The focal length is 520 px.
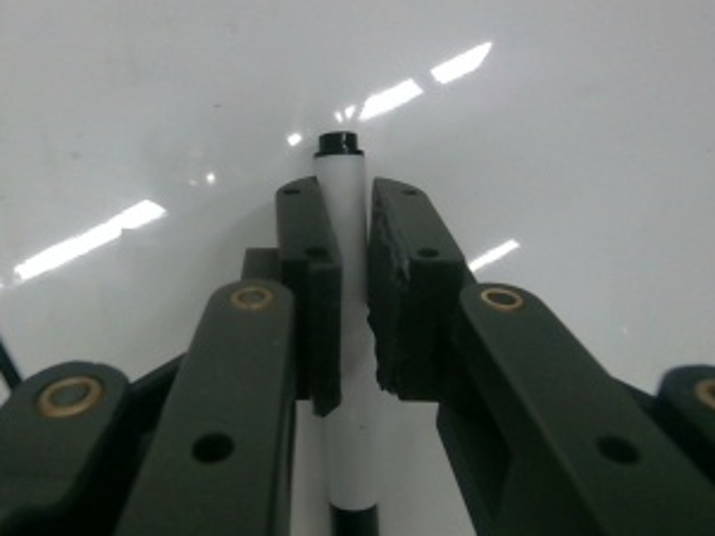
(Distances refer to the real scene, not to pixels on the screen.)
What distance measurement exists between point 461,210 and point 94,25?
0.085m

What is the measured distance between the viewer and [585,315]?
0.129 metres

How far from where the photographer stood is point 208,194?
0.103m

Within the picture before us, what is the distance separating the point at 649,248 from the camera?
0.133 meters

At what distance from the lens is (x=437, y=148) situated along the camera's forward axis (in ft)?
0.383

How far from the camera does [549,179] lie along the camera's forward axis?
0.125 meters

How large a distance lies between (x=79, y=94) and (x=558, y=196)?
0.349ft

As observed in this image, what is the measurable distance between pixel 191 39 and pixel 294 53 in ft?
0.069

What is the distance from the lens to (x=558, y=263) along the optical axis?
0.414ft

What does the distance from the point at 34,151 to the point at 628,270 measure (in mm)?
135

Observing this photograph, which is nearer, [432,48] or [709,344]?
[432,48]

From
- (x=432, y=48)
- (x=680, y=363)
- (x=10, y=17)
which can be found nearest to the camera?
(x=10, y=17)

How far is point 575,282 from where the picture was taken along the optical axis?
12.8 cm

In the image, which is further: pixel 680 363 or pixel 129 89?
pixel 680 363

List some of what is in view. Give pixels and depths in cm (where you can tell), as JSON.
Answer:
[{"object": "whiteboard", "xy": [570, 129], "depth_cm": 12.6}, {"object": "white marker", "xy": [339, 184]}]

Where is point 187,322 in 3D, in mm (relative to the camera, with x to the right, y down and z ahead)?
(-35, 11, 103)

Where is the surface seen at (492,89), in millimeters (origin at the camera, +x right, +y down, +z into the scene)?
(30, -40, 120)

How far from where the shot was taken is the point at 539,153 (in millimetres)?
124
